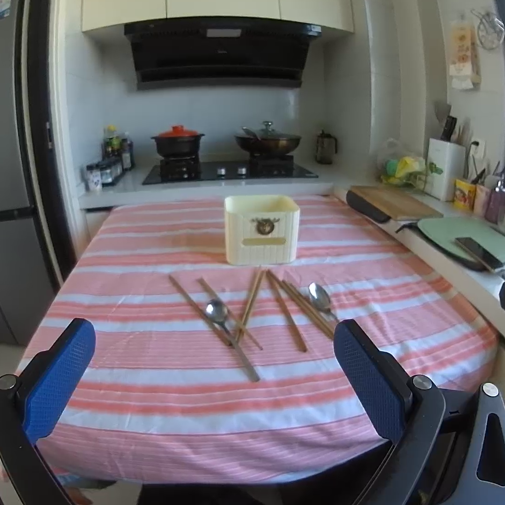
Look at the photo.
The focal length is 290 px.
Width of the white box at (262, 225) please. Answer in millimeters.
159 mm
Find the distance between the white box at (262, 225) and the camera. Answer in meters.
0.590 m
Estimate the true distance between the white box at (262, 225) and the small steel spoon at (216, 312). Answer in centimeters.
21.8 cm
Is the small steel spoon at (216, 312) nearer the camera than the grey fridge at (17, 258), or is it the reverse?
the small steel spoon
